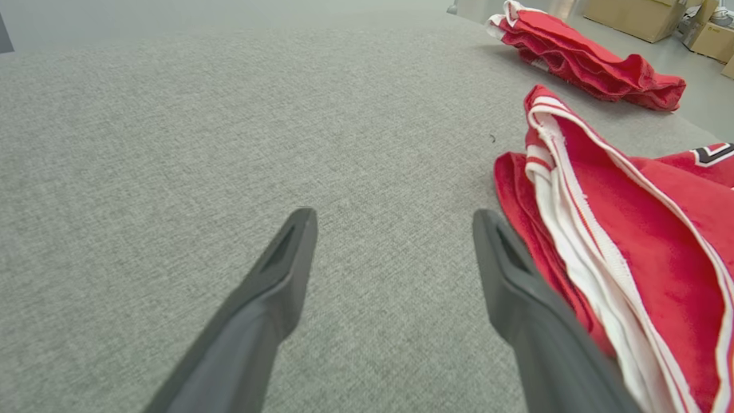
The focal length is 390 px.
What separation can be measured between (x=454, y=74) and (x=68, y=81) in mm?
274

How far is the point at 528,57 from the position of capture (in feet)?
1.216

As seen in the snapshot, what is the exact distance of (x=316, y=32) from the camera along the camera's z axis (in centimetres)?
34.9

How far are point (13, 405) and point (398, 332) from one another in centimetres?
11.6

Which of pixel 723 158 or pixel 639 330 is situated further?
pixel 723 158

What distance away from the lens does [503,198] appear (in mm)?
205

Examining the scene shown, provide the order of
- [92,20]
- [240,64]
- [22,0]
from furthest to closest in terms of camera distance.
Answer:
1. [92,20]
2. [22,0]
3. [240,64]

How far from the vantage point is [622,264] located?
15.8 centimetres

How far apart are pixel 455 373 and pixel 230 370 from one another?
9.6cm

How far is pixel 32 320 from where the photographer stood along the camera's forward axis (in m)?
0.123

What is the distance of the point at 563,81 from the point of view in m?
0.377

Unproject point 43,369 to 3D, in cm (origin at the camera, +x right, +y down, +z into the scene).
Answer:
(-9.4, 4.7, 11.4)

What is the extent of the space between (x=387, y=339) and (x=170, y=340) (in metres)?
0.072

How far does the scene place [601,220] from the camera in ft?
0.576

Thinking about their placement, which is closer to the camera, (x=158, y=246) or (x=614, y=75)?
(x=158, y=246)

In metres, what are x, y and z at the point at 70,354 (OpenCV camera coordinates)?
(-0.088, 0.044, 0.118)

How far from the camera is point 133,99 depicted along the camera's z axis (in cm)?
21.8

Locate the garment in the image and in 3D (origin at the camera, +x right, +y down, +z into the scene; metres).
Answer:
(670,269), at (0.134, 0.028, 0.162)
